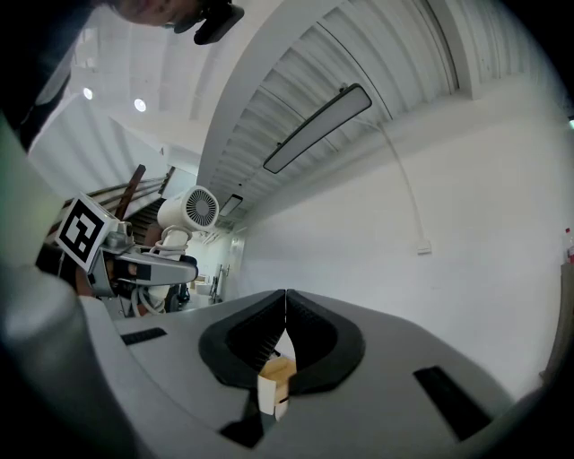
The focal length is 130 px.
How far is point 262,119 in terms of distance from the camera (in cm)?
105.4

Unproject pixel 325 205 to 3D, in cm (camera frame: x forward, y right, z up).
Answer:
(126.2, 34.9, 22.5)

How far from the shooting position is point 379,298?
0.675 metres

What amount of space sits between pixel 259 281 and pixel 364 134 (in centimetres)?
219.4

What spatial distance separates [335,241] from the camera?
41.87 inches

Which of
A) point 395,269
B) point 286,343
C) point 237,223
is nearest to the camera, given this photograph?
point 395,269

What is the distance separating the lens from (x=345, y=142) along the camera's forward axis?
3.834ft

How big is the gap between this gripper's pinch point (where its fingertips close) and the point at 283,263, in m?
1.481

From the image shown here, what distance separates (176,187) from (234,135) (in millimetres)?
4360

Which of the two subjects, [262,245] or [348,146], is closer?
[348,146]

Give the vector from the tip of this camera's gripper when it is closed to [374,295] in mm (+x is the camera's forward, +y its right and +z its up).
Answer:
(602, 536, -356)

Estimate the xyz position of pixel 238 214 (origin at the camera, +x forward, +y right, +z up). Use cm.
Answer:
(335.6, -129.8, 37.4)

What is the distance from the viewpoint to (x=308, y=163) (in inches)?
60.94

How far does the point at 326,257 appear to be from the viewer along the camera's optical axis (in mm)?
1092

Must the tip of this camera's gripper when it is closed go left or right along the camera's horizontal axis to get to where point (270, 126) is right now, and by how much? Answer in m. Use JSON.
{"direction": "left", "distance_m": 0.169}

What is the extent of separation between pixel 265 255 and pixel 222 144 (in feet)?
4.981

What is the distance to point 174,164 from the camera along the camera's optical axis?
142.02 inches

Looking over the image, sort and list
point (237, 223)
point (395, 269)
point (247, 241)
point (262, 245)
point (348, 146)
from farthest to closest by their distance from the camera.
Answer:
point (237, 223), point (247, 241), point (262, 245), point (348, 146), point (395, 269)

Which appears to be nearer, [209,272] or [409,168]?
[409,168]

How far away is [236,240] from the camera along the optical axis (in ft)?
11.053

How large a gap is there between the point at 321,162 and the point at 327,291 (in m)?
1.356

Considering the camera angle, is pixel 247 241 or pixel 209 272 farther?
pixel 209 272

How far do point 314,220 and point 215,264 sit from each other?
4.175 meters

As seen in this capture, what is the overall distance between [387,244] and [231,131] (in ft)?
5.186

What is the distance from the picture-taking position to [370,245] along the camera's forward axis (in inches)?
32.39

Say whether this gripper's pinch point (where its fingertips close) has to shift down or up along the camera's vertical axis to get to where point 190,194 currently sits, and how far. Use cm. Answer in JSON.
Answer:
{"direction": "up", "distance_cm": 10.3}

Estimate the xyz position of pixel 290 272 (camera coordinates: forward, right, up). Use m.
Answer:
(1.417, 0.016, -0.460)
